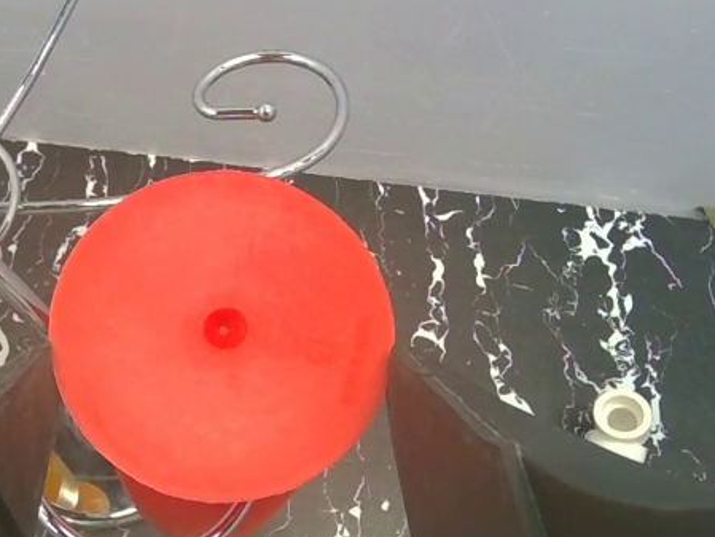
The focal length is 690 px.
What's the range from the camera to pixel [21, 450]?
11.0 centimetres
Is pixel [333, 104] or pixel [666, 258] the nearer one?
pixel [333, 104]
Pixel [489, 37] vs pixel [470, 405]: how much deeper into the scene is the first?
34.4 centimetres
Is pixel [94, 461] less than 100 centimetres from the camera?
yes
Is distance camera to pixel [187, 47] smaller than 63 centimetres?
yes
